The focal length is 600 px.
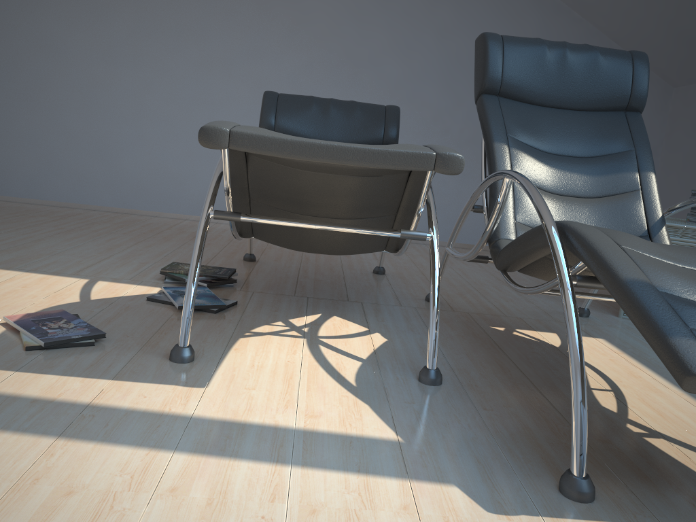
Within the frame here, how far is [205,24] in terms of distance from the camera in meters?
4.73

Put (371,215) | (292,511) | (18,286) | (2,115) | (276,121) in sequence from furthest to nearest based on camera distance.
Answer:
(2,115) → (276,121) → (18,286) → (371,215) → (292,511)

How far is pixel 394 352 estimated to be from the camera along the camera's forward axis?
2.11 metres

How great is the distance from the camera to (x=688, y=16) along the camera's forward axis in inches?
154

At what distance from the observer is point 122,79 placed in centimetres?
477

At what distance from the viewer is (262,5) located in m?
4.72

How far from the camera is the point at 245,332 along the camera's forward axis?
2.16 m

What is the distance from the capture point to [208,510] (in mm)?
1089

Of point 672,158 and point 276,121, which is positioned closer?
point 276,121

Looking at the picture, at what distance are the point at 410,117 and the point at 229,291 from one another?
2758 mm

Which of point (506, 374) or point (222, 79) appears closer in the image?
point (506, 374)

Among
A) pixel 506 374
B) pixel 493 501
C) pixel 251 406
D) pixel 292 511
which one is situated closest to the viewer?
pixel 292 511

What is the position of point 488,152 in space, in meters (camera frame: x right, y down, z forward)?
(0.56, -0.43, 2.40)

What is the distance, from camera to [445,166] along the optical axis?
141 cm

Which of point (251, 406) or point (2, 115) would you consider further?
point (2, 115)

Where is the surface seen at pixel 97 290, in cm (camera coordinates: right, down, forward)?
(-104, 12, 249)

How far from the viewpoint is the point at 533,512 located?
1200 millimetres

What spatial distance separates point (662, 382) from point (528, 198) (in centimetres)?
80

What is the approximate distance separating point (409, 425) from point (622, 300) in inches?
23.7

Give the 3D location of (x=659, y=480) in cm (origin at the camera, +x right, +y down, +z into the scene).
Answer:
(72, 51, 139)

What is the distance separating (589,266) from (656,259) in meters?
0.16

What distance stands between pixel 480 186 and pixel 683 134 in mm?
3389

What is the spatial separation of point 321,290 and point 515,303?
102cm
